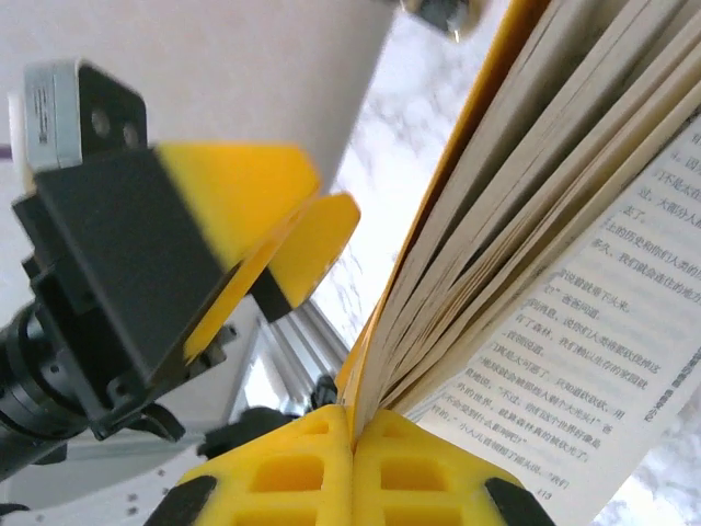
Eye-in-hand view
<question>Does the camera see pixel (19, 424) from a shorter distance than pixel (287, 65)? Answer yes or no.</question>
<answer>yes</answer>
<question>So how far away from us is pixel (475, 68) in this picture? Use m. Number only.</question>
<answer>0.380</answer>
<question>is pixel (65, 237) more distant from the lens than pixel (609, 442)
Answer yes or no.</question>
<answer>no</answer>
